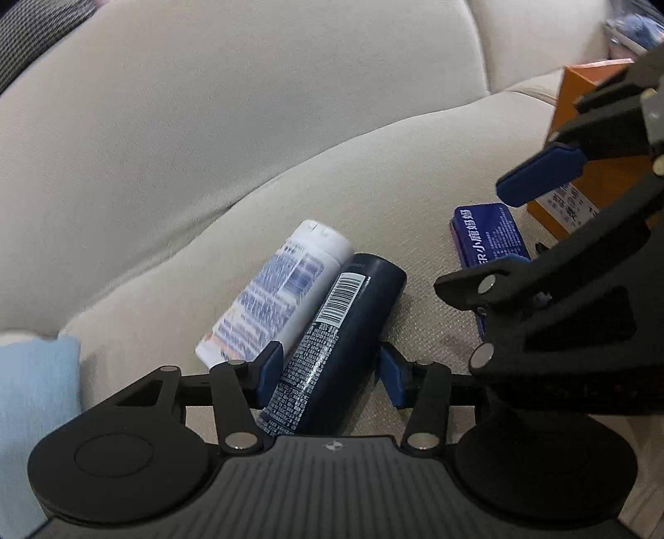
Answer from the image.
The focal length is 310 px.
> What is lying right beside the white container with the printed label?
A dark bottle with a barcode is lying next to the white container.
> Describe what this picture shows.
A black gripper with blue-tipped fingers reaches towards a dark bottle and a white container on a cream sofa, with a small blue packet, an orange box and a light blue cloth nearby, and another black gripper coming in from the right.
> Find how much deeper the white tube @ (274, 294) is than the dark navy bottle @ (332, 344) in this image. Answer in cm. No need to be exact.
3
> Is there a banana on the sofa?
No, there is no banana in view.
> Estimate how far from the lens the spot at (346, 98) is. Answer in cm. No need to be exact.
30
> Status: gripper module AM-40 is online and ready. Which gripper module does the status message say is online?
The module that is online is AM-40.
